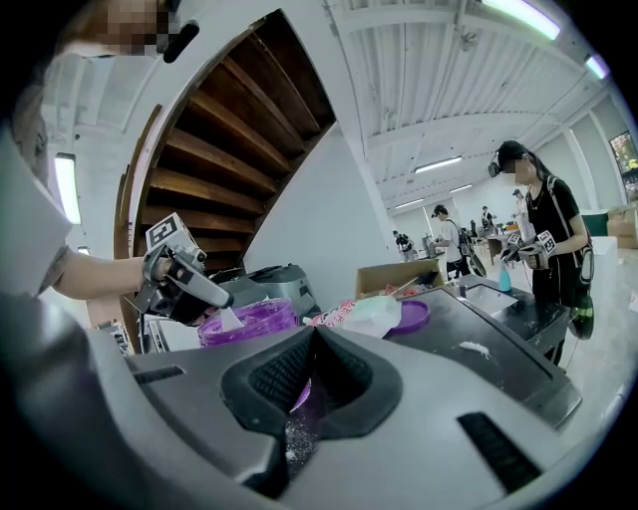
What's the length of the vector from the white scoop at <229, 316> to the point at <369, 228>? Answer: Roughly 4.6 feet.
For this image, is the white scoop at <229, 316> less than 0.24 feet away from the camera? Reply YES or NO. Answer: NO.
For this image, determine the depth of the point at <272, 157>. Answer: Maybe 4.0 feet.
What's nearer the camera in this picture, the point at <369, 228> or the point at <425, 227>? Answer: The closer one is the point at <369, 228>.
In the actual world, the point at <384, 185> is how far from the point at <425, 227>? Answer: About 5.7 feet apart.
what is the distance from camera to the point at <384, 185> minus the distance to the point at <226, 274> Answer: by 9.9 feet
